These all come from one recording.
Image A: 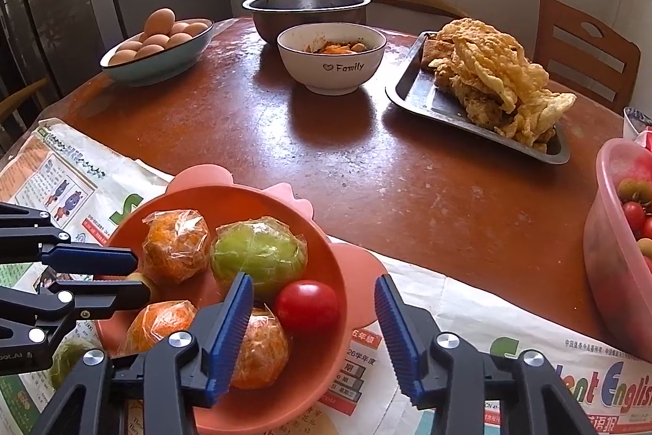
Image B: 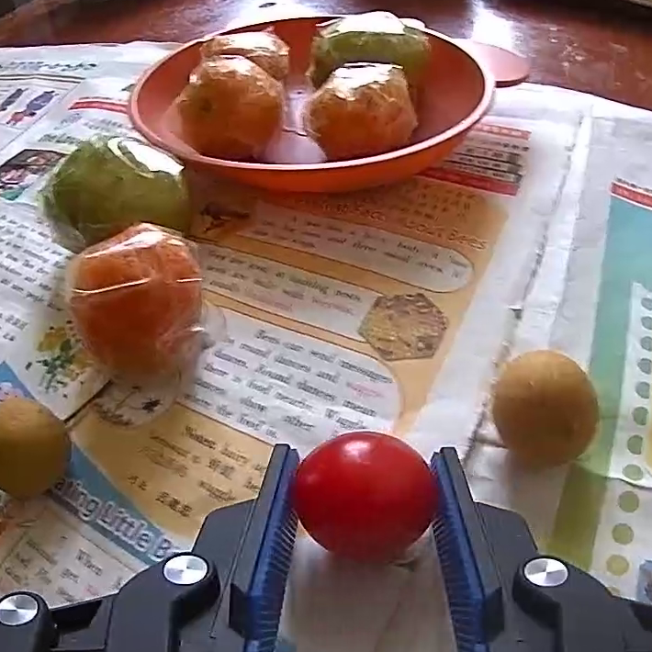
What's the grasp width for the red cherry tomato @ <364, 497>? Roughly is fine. 1 in.
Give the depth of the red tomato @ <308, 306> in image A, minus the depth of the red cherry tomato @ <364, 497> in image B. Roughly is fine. 1 in.
